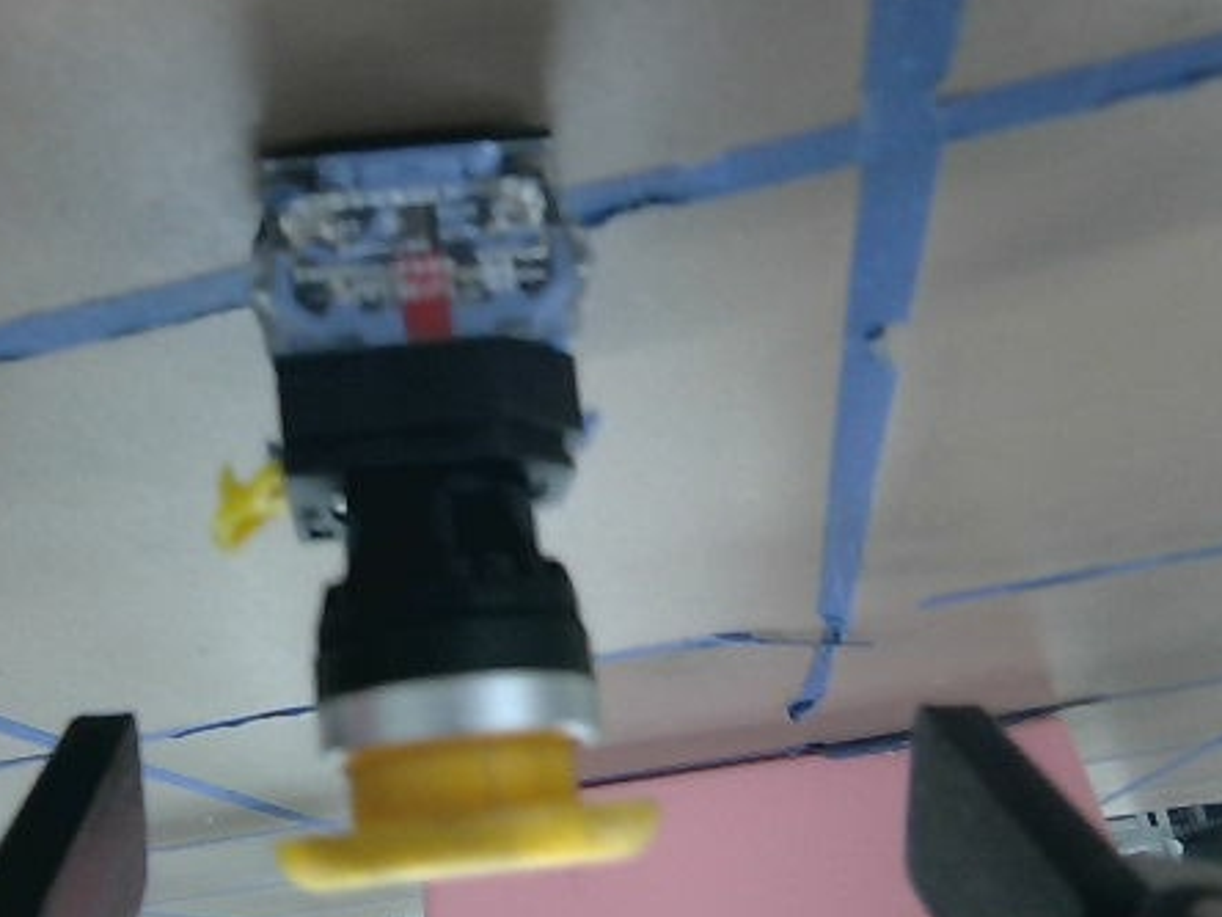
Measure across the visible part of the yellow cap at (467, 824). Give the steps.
Physical span ≈ 1.3 cm
Edges: (459, 740), (473, 874)
Span in the image = √((473 − 459)² + (874 − 740)²) = 135 px
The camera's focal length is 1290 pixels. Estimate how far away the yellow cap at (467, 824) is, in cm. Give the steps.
Depth = focal length × physical span ÷ span in the image = 1290 × 1.3 ÷ 135 = 12.4 cm
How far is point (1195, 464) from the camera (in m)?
0.281
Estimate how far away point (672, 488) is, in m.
0.257
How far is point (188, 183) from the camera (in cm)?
14.8
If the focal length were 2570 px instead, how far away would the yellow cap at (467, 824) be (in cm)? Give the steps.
Depth = focal length × physical span ÷ span in the image = 2570 × 1.3 ÷ 135 = 24.7 cm
